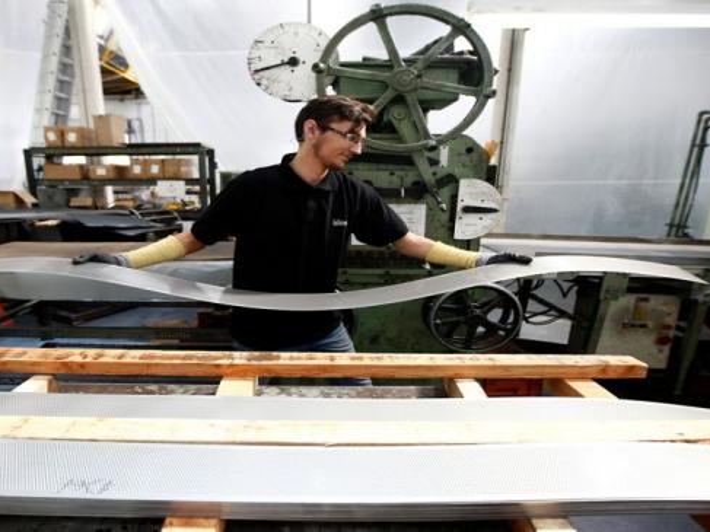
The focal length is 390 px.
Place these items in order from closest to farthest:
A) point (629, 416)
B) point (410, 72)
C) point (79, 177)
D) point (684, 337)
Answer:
1. point (629, 416)
2. point (410, 72)
3. point (684, 337)
4. point (79, 177)

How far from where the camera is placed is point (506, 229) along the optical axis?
13.3ft

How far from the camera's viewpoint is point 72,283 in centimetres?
141

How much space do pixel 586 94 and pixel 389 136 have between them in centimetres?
301

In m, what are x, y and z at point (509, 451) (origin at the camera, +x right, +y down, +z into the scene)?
(0.25, 0.31, 0.66)

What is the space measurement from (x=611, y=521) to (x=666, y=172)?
3610 mm

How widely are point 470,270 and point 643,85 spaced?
12.1 feet

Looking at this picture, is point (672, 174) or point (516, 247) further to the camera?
point (672, 174)

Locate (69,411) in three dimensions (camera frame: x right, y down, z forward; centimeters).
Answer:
(-55, 28, 69)

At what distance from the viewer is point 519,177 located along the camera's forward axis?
3.88 metres

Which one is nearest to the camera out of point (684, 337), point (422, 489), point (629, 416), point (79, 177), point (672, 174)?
point (422, 489)

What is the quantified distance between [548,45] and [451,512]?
4.01m

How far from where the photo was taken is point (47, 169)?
3.18 metres

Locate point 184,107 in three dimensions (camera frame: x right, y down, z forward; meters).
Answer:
(-1.73, -1.60, 3.75)

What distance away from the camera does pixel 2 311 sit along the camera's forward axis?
2541 millimetres

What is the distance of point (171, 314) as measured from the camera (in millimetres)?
3098

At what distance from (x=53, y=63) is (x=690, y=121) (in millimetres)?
6229

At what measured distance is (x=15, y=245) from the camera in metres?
1.91

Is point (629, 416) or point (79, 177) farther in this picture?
point (79, 177)

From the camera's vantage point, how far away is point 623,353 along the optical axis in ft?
7.06

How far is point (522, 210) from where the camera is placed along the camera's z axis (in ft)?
13.1

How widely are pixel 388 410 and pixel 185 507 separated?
1.31 ft

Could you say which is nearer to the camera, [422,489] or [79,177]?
[422,489]
